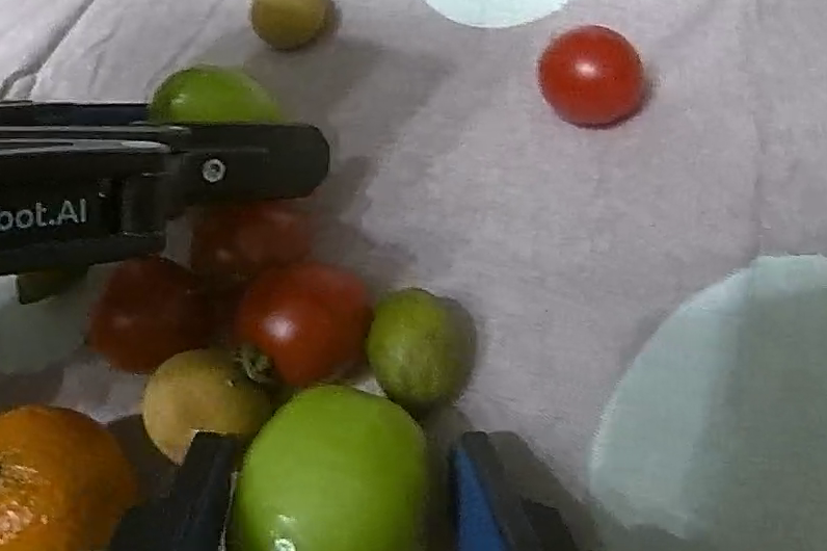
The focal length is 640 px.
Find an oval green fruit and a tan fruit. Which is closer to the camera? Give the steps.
Oval green fruit: pixel (334, 480), depth ≈ 9.9 cm
Tan fruit: pixel (201, 391), depth ≈ 12.9 cm
Compare the depths: 9.9 < 12.9
Answer: oval green fruit
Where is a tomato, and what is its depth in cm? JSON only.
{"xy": [593, 81], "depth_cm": 15.2}
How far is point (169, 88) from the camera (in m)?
0.15
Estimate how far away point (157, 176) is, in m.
0.10
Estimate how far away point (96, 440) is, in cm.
12.7
